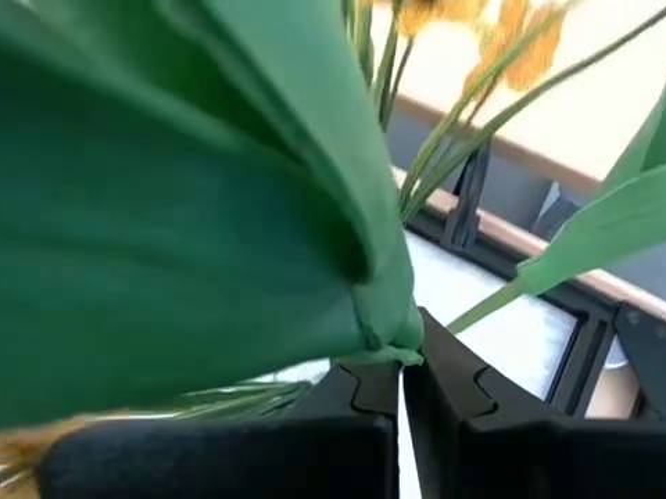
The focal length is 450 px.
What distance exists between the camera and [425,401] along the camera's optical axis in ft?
0.253

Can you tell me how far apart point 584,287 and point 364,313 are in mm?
290

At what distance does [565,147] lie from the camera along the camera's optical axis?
34.9 cm

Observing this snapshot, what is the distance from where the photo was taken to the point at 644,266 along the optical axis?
327 millimetres

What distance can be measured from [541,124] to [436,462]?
1.153 feet

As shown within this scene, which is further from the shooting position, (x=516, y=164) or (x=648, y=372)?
(x=516, y=164)

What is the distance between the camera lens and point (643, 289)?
0.319 meters

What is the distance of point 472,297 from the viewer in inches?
13.24

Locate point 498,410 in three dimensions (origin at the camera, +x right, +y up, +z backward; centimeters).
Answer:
(2.2, -2.2, -5.9)

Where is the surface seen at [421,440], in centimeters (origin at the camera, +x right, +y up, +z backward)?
(1.6, -3.5, -8.2)

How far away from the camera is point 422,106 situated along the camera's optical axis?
37.6 centimetres

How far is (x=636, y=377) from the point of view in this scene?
0.282m

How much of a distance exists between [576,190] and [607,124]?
0.068m

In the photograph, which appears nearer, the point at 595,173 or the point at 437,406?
the point at 437,406

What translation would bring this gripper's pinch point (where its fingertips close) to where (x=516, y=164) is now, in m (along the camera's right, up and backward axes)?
(0.128, 0.086, -0.235)

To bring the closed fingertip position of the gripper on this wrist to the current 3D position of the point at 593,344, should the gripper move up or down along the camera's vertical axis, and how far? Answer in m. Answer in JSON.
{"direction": "down", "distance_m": 0.046}

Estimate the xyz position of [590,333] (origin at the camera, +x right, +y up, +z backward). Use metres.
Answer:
(0.177, -0.058, -0.298)

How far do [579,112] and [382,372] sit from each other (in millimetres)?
372

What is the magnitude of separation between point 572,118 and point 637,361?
0.645 feet

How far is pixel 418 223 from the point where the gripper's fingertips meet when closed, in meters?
0.251

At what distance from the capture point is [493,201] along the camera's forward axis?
13.06 inches

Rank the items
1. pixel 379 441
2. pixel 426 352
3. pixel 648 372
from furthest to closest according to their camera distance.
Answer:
pixel 648 372 → pixel 426 352 → pixel 379 441

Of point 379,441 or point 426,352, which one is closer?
point 379,441

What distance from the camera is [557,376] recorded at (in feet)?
0.995

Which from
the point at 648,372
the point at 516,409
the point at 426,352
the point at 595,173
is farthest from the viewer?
the point at 595,173

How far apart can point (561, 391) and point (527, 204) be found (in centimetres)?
13.6

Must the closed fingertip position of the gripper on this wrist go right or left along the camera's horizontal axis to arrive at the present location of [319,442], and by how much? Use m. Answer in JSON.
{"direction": "left", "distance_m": 0.017}
